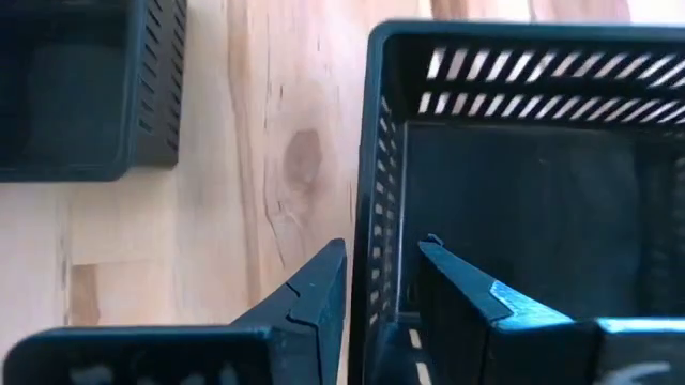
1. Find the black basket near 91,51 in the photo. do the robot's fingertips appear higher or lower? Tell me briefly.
In the photo, the robot's fingertips appear lower than the black basket near 91,51.
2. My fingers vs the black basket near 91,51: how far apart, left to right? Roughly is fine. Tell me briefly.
Roughly 14 cm left for the black basket near 91,51.
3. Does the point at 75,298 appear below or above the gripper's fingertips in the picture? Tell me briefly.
In the picture, the point at 75,298 is below the gripper's fingertips.
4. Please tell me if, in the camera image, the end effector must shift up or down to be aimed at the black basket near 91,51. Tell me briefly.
Go up.
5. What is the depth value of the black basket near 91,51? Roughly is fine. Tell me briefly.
Close to 17 cm.
